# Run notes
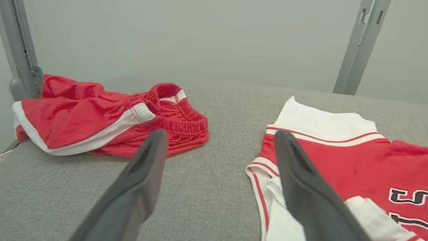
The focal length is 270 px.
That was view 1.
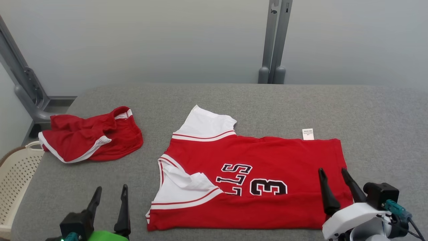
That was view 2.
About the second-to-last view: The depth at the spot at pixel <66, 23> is 806 millimeters.
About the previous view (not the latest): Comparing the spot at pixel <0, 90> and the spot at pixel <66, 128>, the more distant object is the spot at pixel <0, 90>.
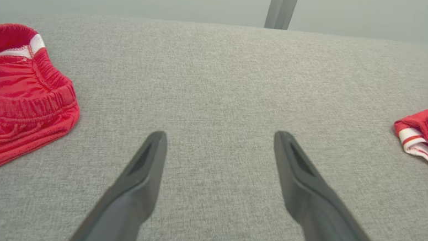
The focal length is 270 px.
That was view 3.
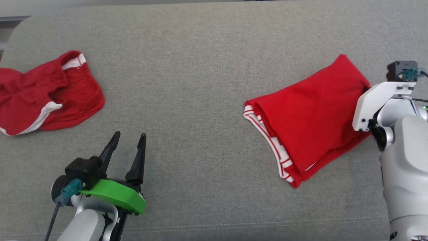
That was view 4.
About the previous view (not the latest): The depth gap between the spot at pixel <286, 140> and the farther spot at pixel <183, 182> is 88 millimeters.
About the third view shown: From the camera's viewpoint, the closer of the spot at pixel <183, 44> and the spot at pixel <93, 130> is the spot at pixel <93, 130>.
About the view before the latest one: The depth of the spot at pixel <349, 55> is 382 millimeters.
